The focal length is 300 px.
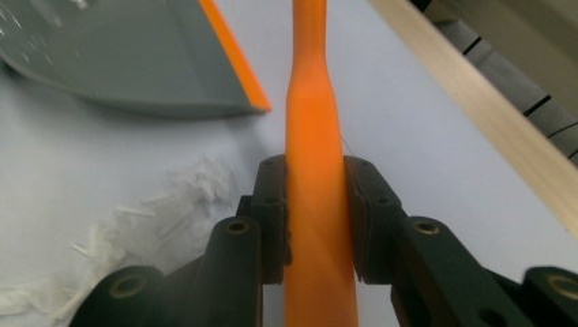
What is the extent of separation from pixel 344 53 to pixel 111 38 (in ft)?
0.630

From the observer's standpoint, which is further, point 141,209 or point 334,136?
point 141,209

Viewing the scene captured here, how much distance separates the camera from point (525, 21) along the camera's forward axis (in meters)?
1.055

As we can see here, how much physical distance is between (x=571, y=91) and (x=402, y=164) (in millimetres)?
1202

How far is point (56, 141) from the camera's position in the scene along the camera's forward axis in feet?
0.570

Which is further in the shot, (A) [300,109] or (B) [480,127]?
(B) [480,127]

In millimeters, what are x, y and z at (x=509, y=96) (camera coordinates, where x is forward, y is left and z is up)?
(1449, -1088, 330)

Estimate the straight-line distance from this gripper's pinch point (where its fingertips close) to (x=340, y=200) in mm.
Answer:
24

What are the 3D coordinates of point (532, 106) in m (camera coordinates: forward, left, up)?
(1.342, -1.113, 0.256)

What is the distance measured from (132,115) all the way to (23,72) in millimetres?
56

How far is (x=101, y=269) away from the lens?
0.142 m

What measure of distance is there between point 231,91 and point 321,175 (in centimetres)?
14.2

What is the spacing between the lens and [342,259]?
0.082 metres

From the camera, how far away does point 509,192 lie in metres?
0.216

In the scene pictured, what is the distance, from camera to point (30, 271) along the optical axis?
13.6cm

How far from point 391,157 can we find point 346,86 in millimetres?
73

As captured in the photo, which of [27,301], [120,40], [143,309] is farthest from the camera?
[120,40]

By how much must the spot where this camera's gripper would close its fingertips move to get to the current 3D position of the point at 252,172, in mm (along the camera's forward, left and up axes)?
(74, 31, 1)

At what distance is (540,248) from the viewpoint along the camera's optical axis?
0.639 feet

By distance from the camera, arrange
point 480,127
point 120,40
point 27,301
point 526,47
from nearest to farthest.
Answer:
point 27,301
point 120,40
point 480,127
point 526,47

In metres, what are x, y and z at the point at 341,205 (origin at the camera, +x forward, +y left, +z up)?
(0.089, -0.016, -0.013)

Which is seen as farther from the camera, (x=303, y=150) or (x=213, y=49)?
(x=213, y=49)

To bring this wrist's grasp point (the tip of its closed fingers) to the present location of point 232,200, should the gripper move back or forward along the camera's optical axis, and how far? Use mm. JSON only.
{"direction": "forward", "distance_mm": 62}

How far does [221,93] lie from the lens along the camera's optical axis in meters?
0.210

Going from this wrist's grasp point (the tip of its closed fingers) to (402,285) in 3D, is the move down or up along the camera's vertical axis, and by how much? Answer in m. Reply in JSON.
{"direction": "down", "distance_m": 0.022}

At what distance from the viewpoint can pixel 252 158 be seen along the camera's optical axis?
0.192m
